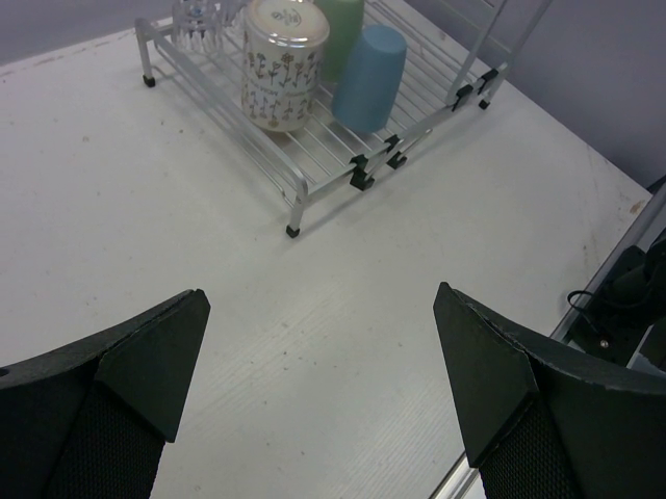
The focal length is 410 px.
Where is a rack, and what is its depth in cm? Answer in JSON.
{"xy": [313, 172], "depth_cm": 52.5}
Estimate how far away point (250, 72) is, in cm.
43.2
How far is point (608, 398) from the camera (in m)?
0.06
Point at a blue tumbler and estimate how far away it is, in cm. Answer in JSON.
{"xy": [365, 64], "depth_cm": 44.9}
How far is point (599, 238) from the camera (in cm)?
58.4
